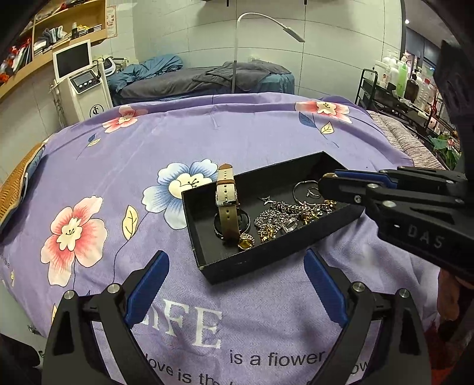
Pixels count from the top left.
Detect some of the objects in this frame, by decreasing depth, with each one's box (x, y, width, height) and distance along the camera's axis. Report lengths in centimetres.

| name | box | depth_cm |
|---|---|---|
| gray blanket | [120, 60, 171, 41] | 87.4 |
| wristwatch with beige strap | [216, 164, 24, 77] | 16.1 |
| black rectangular box | [182, 152, 182, 132] | 13.1 |

